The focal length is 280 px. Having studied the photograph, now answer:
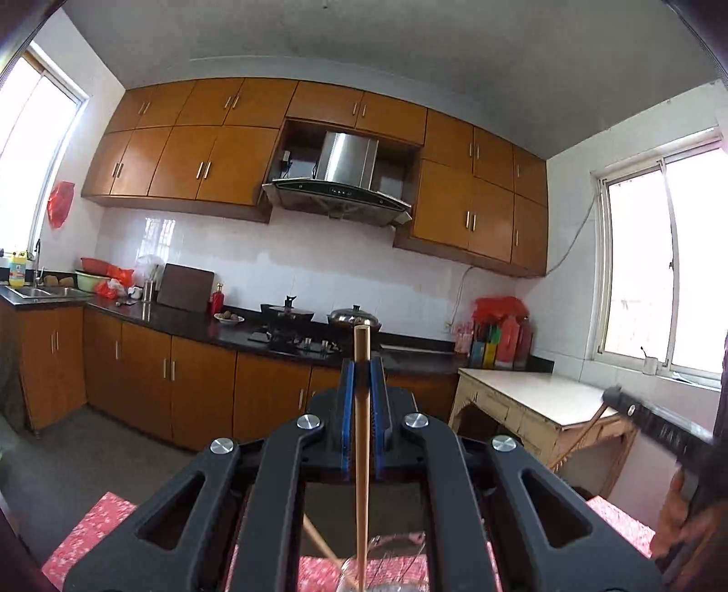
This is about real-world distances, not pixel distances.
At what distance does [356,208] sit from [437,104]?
1.013m

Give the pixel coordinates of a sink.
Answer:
[34,292]

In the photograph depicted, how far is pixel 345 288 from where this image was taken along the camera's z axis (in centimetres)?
183.7

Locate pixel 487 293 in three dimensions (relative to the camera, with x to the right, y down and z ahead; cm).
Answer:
(96.0, -1.9, 202.0)

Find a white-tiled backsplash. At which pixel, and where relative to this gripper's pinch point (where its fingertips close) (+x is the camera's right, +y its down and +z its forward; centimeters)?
[319, 273], offset (-28.7, -17.8, 167.7)

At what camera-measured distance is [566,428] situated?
0.605 m

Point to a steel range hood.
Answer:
[339, 182]

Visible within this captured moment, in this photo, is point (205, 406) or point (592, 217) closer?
point (205, 406)

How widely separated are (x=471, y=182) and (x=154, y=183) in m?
2.010

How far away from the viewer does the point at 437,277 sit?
6.381ft

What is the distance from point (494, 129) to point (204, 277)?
232.1 centimetres

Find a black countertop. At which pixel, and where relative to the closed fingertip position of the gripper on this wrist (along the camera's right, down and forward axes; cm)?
[182, 319], offset (-103.3, 10.0, 123.4)

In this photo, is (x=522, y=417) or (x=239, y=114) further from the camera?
(x=239, y=114)

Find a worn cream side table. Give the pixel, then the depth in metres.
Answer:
(537, 396), 0.909 metres

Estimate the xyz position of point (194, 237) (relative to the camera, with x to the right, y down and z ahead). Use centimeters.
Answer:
(-117.2, -40.9, 166.8)

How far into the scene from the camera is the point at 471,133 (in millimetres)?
1602

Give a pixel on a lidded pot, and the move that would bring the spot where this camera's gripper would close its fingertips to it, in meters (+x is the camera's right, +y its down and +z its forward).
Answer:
(355, 317), offset (-0.042, 0.079, 1.373)

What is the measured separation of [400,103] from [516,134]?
981 millimetres

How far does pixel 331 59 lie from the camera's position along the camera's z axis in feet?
4.712

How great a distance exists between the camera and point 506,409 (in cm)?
90.9

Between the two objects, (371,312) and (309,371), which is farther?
(371,312)

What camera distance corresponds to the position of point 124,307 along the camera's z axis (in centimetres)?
123.6

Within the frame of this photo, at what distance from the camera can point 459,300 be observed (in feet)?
6.480
